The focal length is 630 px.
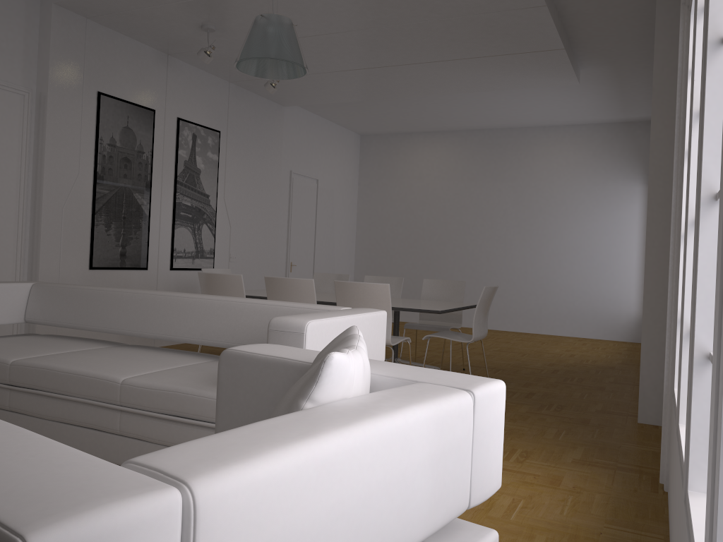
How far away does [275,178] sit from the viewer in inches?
360

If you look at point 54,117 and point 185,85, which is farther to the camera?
point 185,85

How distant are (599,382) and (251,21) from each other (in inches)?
192

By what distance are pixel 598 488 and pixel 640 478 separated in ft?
1.11

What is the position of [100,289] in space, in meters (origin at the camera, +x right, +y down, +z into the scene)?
(-1.57, 0.19, 3.78)

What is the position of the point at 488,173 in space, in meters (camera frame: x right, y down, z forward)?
(2.23, -1.48, 10.94)

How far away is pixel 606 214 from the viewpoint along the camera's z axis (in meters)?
10.1

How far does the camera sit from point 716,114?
5.31ft

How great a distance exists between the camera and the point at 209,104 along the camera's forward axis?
777 cm

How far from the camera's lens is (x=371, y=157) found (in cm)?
1192

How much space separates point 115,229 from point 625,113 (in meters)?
7.46

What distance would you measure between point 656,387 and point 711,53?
3476 mm

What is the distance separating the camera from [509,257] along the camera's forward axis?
35.3 ft

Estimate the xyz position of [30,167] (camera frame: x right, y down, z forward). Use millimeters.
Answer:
(-3063, -835, 5784)

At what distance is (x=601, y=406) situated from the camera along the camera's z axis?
5088 millimetres

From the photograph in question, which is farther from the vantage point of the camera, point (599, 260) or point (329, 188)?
point (329, 188)

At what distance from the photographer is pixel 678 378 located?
94.3 inches

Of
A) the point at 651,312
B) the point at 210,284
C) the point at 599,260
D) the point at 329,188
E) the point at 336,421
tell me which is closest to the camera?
the point at 336,421

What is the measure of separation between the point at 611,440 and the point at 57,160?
17.2ft

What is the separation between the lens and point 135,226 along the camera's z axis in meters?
6.74

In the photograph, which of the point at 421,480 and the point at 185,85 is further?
the point at 185,85

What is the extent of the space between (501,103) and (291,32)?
602 centimetres

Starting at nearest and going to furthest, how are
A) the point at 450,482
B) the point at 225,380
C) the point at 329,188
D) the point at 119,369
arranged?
1. the point at 450,482
2. the point at 225,380
3. the point at 119,369
4. the point at 329,188
